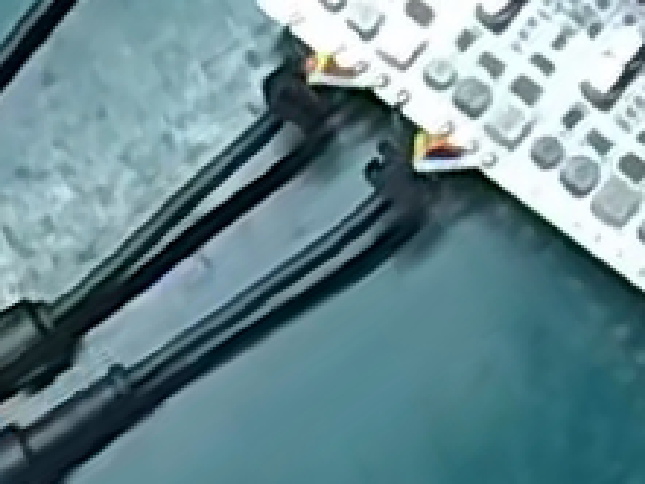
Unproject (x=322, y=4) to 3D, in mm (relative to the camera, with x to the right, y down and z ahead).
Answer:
(0, -42, 295)

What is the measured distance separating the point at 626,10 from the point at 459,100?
0.03 m

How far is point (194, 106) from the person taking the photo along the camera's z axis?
1.022 ft

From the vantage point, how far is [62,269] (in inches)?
12.14

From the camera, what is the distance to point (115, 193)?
0.31m

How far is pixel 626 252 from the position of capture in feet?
0.95

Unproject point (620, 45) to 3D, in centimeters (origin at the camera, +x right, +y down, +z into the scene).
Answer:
(5.3, -3.5, 29.1)

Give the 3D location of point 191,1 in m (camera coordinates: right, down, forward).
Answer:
(-0.025, -0.045, 0.314)

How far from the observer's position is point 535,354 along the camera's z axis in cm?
30.5

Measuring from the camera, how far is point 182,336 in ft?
0.97

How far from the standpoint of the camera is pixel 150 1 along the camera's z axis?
0.31 m

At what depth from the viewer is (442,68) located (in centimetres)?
29.3

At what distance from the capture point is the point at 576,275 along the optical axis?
30.5 cm
